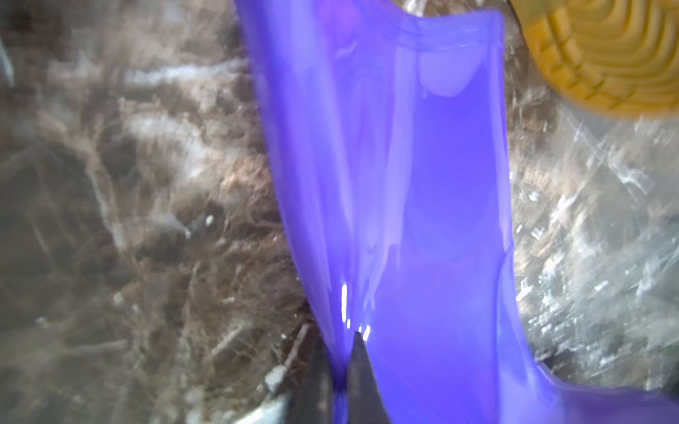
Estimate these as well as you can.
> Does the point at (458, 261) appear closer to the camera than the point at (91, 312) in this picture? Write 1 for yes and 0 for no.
0
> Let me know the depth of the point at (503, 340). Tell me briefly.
Somewhere near 16.0 cm.
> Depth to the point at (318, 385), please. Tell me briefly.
Depth: 6.7 cm.
